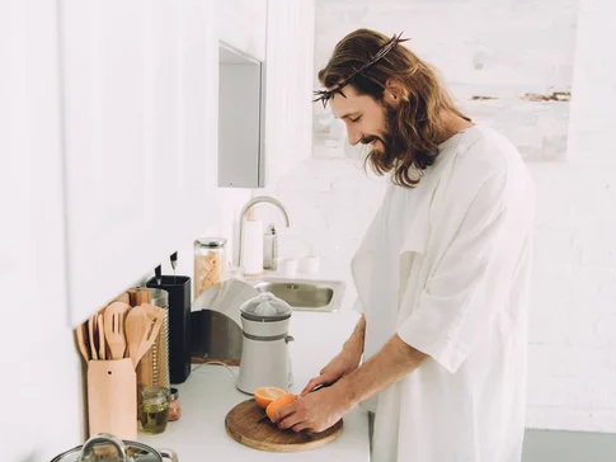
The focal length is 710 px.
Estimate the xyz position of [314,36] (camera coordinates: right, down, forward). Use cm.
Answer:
(3, -88, 317)

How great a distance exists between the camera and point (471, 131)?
149cm

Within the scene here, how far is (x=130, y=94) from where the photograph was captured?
2.29 ft

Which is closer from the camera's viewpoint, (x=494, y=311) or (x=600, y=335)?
(x=494, y=311)

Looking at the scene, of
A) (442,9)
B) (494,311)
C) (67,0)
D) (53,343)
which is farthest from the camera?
(442,9)

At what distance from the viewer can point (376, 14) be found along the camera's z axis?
313 centimetres

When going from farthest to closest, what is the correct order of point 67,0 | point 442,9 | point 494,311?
point 442,9 > point 494,311 > point 67,0

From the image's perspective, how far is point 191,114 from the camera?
954mm

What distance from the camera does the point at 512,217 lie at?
1.41m

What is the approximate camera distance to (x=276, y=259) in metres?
3.02

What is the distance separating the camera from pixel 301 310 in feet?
8.31

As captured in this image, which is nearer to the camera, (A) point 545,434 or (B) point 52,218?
(B) point 52,218

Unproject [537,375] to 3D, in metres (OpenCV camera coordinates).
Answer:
(1.05, 0.66, 3.28)

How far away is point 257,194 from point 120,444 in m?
2.53

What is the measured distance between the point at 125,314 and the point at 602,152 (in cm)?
248

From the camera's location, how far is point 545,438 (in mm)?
3303

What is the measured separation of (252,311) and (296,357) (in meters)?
0.44

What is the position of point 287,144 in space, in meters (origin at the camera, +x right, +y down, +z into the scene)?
(-0.06, -0.27, 2.21)

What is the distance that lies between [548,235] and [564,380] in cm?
67

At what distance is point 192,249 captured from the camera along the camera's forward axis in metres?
2.36

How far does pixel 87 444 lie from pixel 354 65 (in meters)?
0.95

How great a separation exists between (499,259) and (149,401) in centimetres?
75

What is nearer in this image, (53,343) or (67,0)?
(67,0)
